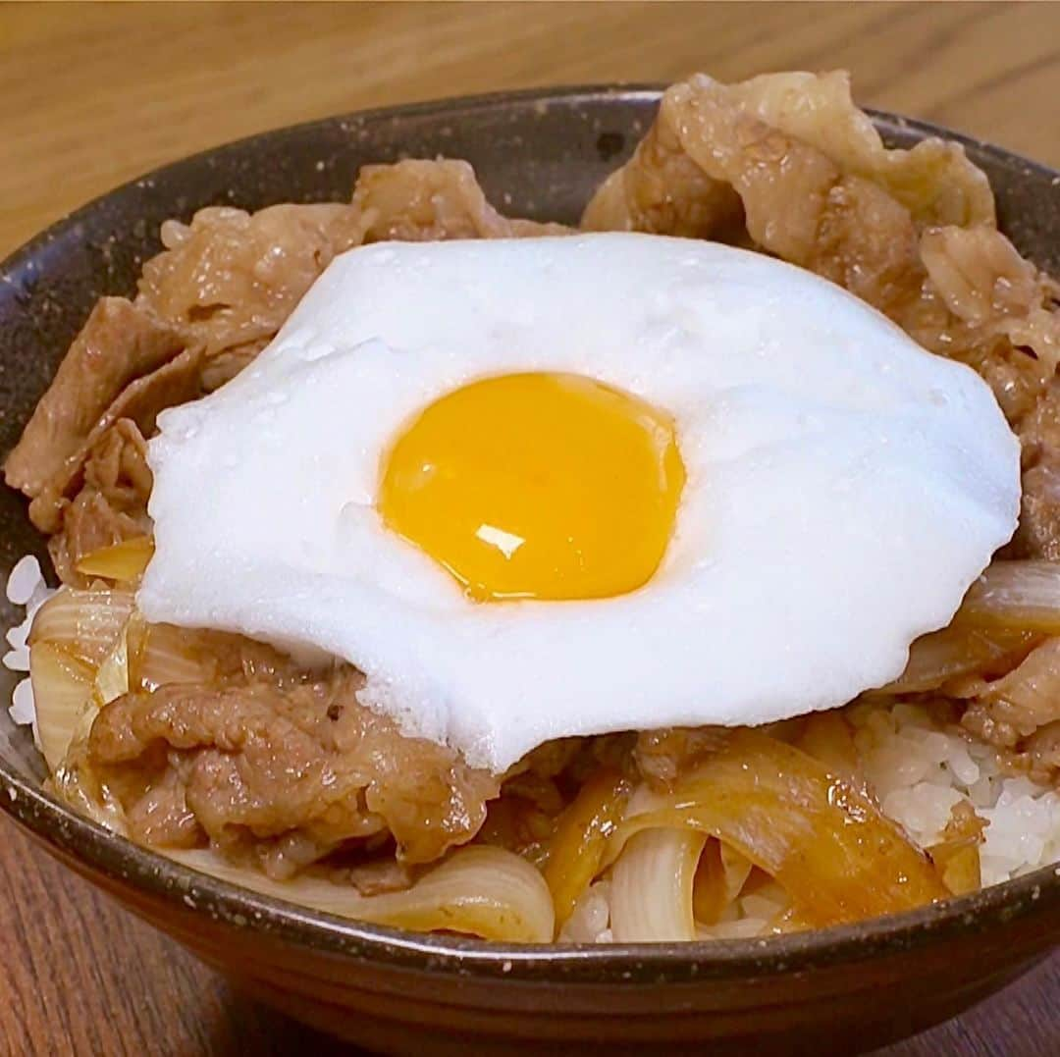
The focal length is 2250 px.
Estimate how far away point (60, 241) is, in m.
0.345
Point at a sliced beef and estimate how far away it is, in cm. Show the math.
Pixel: (282, 767)
Edge pixels: (88, 745), (492, 796)
Apparent span = sqrt((492 - 88)**2 + (796 - 745)**2) = 407 px
True span ~ 4.9 cm
Distance = focal length * true span / apparent span = 2250 * 4.9 / 407 = 27.1 cm
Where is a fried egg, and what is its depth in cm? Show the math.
Pixel: (584, 488)
Edge pixels: (151, 494), (1017, 488)
Apparent span = sqrt((1017 - 151)**2 + (494 - 488)**2) = 866 px
True span ~ 11.3 cm
Distance = focal length * true span / apparent span = 2250 * 11.3 / 866 = 29.4 cm
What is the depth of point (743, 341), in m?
0.315
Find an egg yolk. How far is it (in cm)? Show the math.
Pixel: (538, 488)
Edge pixels: (381, 481), (679, 492)
Apparent span = sqrt((679 - 381)**2 + (492 - 481)**2) = 298 px
True span ~ 3.9 cm
Distance = focal length * true span / apparent span = 2250 * 3.9 / 298 = 29.4 cm
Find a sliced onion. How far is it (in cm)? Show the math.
Pixel: (422, 906)
Edge pixels: (168, 855), (549, 906)
Apparent span = sqrt((549 - 168)**2 + (906 - 855)**2) = 384 px
True span ~ 4.6 cm
Distance = focal length * true span / apparent span = 2250 * 4.6 / 384 = 27.0 cm
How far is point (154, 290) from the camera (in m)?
0.351
